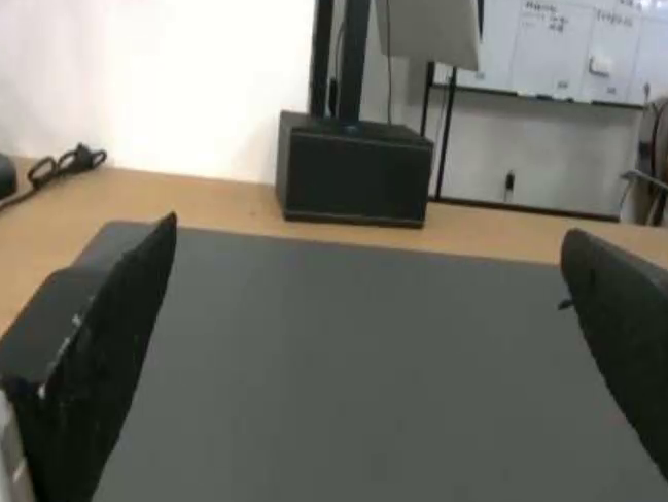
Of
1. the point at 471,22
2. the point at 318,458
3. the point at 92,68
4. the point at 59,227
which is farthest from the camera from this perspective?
the point at 471,22

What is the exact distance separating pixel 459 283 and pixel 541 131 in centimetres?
289.6

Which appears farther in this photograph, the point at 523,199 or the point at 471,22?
the point at 523,199

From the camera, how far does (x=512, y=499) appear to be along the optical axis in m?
0.30

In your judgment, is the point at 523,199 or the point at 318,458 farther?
the point at 523,199

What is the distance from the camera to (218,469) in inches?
11.18

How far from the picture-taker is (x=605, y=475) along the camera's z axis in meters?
0.33

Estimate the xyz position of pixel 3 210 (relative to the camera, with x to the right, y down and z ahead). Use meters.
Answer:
(-0.374, -0.034, 0.555)

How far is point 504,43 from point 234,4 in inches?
94.25

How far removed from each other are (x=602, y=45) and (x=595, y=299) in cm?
322.9

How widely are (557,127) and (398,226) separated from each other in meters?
2.84

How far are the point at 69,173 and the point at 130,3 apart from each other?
202 millimetres

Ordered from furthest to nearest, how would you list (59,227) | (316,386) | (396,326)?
(59,227)
(396,326)
(316,386)

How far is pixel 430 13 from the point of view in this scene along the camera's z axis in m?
1.83

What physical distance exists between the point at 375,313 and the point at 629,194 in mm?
2205

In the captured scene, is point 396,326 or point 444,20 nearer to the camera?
point 396,326

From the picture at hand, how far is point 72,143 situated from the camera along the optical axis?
2.438 ft

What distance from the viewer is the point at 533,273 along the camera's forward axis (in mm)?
614

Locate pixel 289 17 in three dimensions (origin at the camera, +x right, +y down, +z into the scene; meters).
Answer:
(-0.067, -0.264, 0.747)

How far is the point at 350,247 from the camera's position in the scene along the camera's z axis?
60.3cm

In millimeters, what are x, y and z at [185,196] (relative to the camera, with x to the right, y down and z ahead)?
(-206, -57, 690)

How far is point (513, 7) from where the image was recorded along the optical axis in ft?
8.94

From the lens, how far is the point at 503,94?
286.5 centimetres
